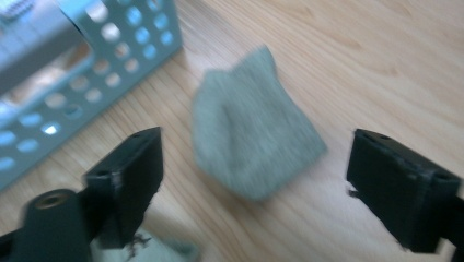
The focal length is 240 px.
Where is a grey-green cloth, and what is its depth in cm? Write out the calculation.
Location: (258, 143)
Opposite edges: (211, 71), (281, 187)
Span in pixels = √((281 − 211)² + (187 − 71)²) = 135 px
True span ≈ 8.6 cm
Depth = focal length × true span ÷ span in pixels = 240 × 8.6 ÷ 135 = 15.3 cm
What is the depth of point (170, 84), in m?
0.176
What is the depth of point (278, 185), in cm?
14.1
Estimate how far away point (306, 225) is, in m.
0.146
